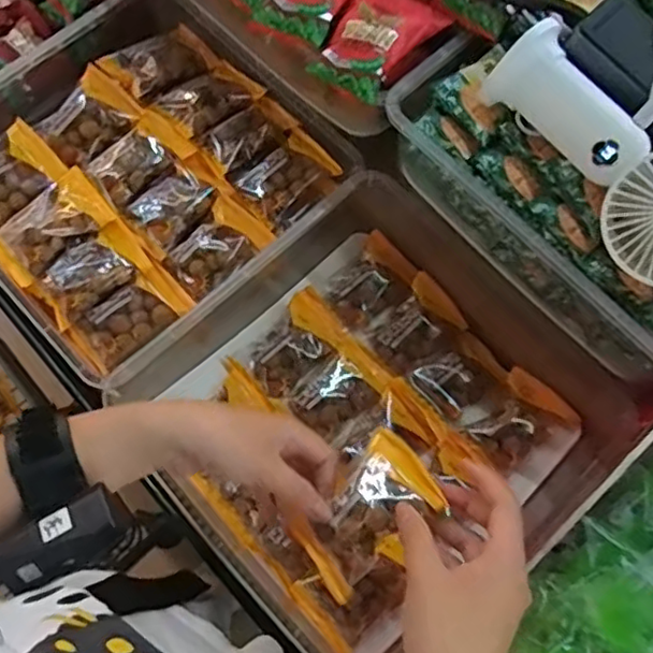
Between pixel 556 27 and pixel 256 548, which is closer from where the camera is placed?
pixel 556 27

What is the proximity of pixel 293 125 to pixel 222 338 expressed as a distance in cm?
20.6

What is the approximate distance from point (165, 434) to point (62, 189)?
0.945ft

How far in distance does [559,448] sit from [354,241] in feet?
0.83

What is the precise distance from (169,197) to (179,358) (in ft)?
0.47

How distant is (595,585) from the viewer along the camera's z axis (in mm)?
403

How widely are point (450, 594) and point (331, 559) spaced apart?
0.09 meters

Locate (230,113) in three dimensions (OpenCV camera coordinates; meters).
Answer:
(-0.088, -0.194, 0.596)

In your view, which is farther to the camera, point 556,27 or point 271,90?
point 271,90

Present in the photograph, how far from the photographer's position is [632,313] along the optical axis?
0.46 m

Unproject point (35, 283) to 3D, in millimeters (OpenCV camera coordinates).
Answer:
(-242, -36, 536)

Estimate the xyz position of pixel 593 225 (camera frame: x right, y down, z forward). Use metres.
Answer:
(0.182, -0.070, 0.464)

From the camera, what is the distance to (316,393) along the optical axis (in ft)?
1.81

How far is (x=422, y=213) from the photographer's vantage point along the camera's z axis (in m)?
0.59

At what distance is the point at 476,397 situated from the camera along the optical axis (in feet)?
1.95

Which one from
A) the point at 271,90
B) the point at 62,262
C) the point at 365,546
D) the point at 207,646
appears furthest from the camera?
the point at 271,90

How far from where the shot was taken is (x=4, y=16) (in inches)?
24.47

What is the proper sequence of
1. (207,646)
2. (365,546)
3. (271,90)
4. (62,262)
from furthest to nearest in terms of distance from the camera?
(271,90)
(62,262)
(207,646)
(365,546)

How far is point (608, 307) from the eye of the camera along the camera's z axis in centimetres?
46.8

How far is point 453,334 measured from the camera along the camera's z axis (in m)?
0.60

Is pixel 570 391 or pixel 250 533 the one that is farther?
pixel 570 391

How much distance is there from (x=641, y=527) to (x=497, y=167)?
0.854 ft

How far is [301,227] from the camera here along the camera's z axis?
548mm
